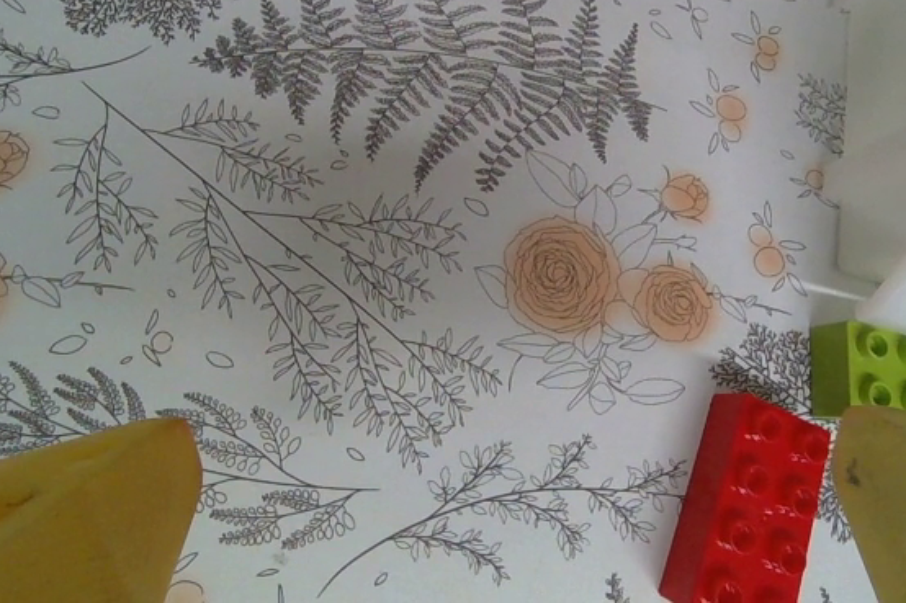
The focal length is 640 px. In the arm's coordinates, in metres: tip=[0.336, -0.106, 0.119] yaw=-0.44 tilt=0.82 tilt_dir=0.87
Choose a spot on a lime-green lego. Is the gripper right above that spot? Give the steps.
Lime-green lego: pixel (865, 365)
Going straight down, the gripper lands at: (423, 440)
Error right in the picture ~ 0.142 m
Error up in the picture ~ 0.020 m
Picture right, in the arm's axes = (cos(yaw), sin(yaw)) = (cos(-0.44), sin(-0.44)) = (0.905, -0.426)
Picture up, in the arm's axes = (-sin(yaw), cos(yaw)) = (0.426, 0.905)
Move = error right * picture right + error up * picture up = 0.142 * (0.905, -0.426) + 0.020 * (0.426, 0.905) = (0.137, -0.042) m
New position = tip + move = (0.336, -0.106) + (0.137, -0.042) = (0.473, -0.148) m
Length of the move = sqrt(0.137**2 + (-0.042)**2) = 0.143 m
Lined up (within 0.02 m)? 0.143 >= 0.02, so no
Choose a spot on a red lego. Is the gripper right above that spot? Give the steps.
Red lego: pixel (749, 505)
Going straight down, the gripper lands at: (423, 440)
Error right in the picture ~ 0.093 m
Error up in the picture ~ -0.020 m
Picture right, in the arm's axes = (cos(yaw), sin(yaw)) = (cos(-0.44), sin(-0.44)) = (0.905, -0.426)
Picture up, in the arm's axes = (-sin(yaw), cos(yaw)) = (0.426, 0.905)
Move = error right * picture right + error up * picture up = 0.093 * (0.905, -0.426) + (-0.020) * (0.426, 0.905) = (0.076, -0.058) m
New position = tip + move = (0.336, -0.106) + (0.076, -0.058) = (0.412, -0.164) m
Length of the move = sqrt(0.076**2 + (-0.058)**2) = 0.096 m
Lined up (within 0.02 m)? 0.096 >= 0.02, so no
